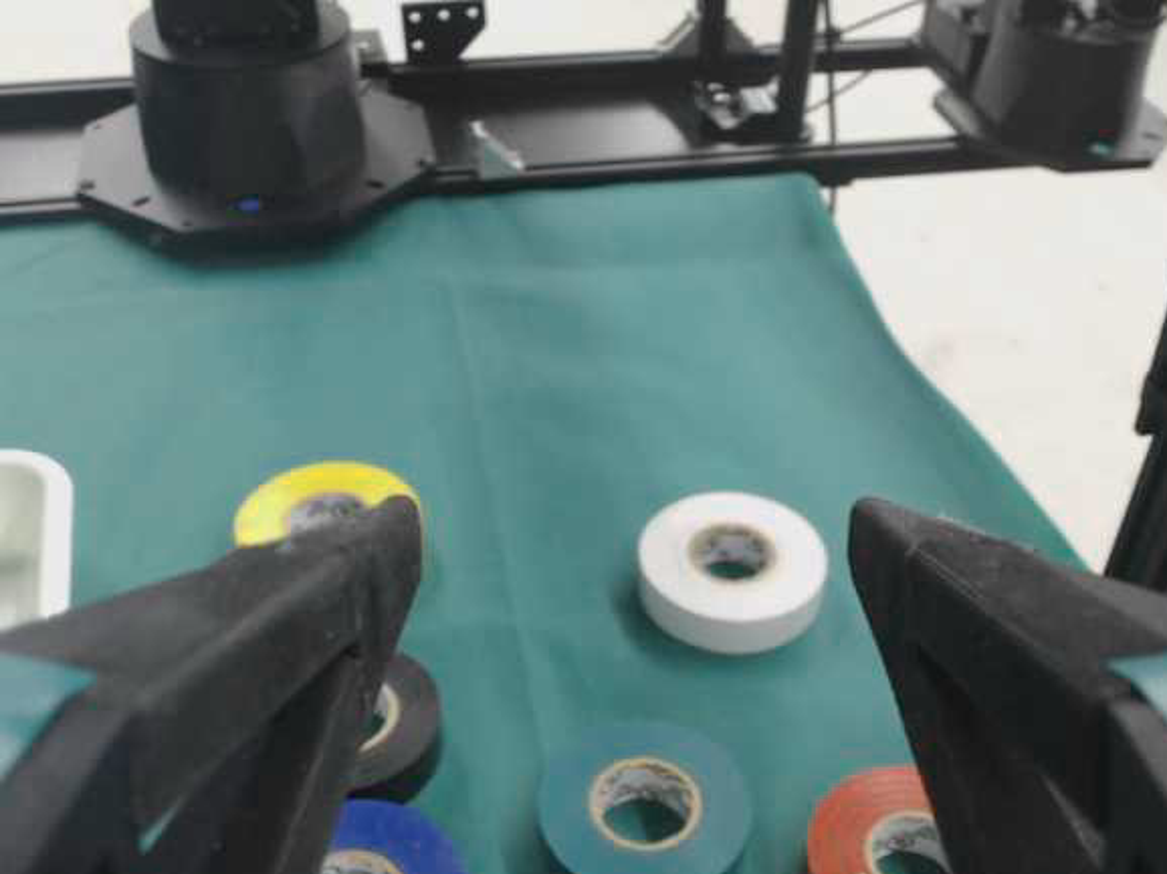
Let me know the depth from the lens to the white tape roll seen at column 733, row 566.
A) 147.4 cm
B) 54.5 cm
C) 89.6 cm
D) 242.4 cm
B
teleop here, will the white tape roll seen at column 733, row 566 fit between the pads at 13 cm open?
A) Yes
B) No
A
